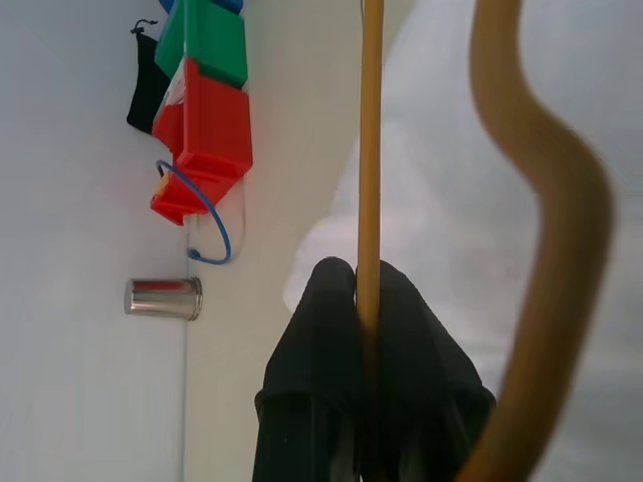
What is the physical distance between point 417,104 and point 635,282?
134 millimetres

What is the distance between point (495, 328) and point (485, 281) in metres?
0.021

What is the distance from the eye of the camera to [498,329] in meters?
0.171

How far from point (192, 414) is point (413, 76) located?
1.648 feet

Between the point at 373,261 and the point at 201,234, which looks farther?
the point at 201,234

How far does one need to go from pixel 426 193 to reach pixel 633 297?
0.102 metres

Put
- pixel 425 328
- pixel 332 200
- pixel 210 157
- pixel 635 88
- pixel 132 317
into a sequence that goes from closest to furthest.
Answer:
pixel 425 328 → pixel 635 88 → pixel 332 200 → pixel 210 157 → pixel 132 317

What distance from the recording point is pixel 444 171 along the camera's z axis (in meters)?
0.199

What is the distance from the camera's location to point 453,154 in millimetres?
195

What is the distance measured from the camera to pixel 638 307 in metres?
0.130

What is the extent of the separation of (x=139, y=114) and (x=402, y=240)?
0.520 metres

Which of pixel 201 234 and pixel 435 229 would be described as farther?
pixel 201 234

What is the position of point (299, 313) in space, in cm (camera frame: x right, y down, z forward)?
(-0.4, 1.3, 7.0)

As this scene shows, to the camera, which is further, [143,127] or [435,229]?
[143,127]

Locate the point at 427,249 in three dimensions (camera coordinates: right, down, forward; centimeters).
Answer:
(5.6, 0.4, 20.6)

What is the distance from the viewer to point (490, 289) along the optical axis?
17.5cm

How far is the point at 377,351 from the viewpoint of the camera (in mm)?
64

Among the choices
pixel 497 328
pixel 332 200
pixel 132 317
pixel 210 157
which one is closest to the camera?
pixel 497 328

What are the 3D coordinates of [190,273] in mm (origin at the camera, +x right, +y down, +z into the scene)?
(-191, 46, 583)

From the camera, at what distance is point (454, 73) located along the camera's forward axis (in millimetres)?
198

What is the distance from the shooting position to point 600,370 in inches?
5.54

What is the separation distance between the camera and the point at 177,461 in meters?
0.532

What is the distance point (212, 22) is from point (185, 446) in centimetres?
56.0
